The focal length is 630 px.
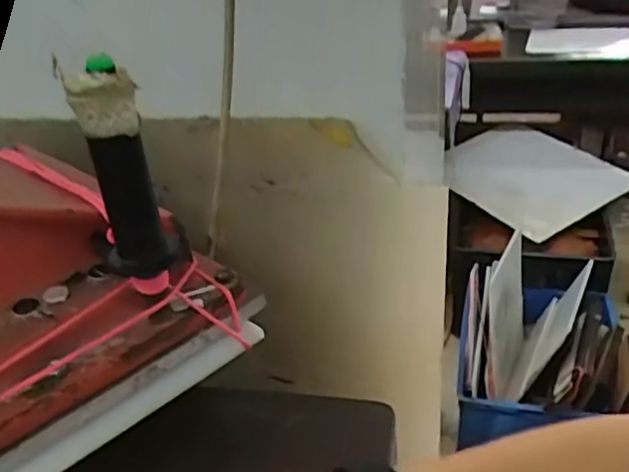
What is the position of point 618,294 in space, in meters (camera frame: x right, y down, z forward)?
(1.172, 0.224, 2.436)

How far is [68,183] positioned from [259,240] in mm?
236

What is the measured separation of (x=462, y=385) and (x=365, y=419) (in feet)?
3.99

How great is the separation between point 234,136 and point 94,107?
0.29 metres

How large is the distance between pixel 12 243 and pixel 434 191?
1.250 feet

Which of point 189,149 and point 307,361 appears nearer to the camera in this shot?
point 189,149

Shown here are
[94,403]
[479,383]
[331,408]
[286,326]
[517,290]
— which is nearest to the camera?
[94,403]

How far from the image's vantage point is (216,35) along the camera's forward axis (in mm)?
557

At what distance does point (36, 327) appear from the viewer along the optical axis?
0.43 m

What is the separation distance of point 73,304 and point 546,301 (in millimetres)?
1851

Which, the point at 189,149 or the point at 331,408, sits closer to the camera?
the point at 331,408

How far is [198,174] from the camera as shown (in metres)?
0.68

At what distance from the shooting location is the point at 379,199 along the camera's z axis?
0.63 metres

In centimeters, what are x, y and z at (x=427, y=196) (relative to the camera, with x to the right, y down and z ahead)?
(11.1, -3.9, 62.4)

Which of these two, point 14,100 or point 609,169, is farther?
point 609,169

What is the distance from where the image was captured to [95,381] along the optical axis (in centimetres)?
41.8

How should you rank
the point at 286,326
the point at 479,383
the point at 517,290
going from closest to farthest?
the point at 286,326, the point at 479,383, the point at 517,290

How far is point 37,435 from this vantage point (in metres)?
0.39

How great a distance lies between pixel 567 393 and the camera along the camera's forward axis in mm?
1562

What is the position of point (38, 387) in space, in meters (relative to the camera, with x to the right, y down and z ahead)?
(-0.178, 0.098, 0.406)

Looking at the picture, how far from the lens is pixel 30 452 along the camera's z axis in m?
0.39

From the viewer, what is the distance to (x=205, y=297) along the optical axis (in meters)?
0.49

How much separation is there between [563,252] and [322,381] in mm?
1591
